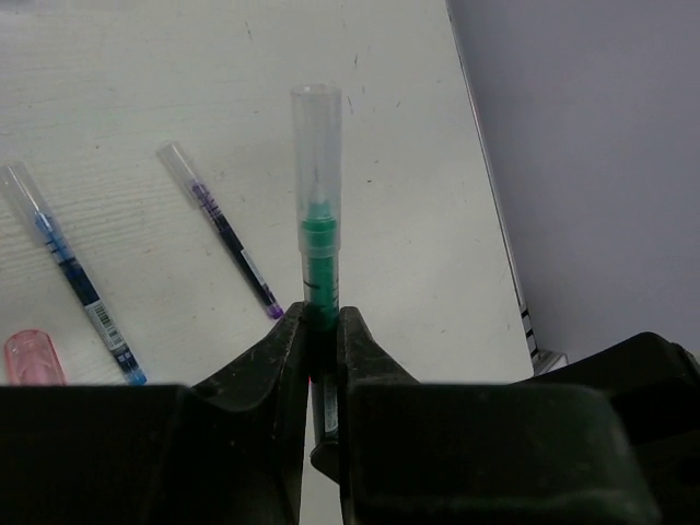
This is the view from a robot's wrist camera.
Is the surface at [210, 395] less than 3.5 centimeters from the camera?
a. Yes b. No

b

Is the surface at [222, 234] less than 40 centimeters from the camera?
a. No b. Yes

b

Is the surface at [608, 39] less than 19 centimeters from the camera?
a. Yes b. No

b

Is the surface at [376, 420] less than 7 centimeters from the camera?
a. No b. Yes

b

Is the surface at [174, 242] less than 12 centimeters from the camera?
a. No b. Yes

a

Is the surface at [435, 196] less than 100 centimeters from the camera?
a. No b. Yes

b

